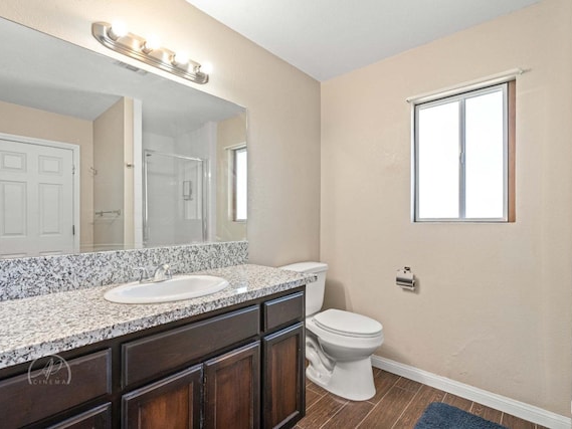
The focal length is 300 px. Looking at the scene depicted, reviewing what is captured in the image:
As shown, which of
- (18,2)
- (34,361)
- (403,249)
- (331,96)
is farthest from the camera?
(331,96)

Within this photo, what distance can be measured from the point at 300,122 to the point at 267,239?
1045 millimetres

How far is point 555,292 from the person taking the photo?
164 cm

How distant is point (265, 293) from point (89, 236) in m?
0.85

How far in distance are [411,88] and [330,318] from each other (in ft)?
5.81

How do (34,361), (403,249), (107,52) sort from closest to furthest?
(34,361) → (107,52) → (403,249)

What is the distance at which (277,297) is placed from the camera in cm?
146

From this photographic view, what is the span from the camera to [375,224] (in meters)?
2.35

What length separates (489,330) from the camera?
1852mm

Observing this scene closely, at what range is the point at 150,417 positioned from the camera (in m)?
0.99

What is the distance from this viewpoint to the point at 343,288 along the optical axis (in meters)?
2.54

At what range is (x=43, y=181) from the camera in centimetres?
126

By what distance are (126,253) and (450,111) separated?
7.42ft

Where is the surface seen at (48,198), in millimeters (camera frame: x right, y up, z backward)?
(-1011, 68, -1268)

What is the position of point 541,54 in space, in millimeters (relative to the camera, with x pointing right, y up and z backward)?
(1460, 914, -1676)

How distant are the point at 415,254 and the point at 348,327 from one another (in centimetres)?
73

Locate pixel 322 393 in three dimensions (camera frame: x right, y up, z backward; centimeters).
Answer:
(24, -121, -199)

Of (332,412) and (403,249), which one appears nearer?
(332,412)

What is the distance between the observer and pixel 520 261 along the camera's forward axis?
1.75 metres

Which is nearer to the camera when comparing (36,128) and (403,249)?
(36,128)

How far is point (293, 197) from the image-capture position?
2.43 meters

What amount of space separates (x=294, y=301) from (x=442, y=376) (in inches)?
51.9

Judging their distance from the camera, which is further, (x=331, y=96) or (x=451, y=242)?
(x=331, y=96)
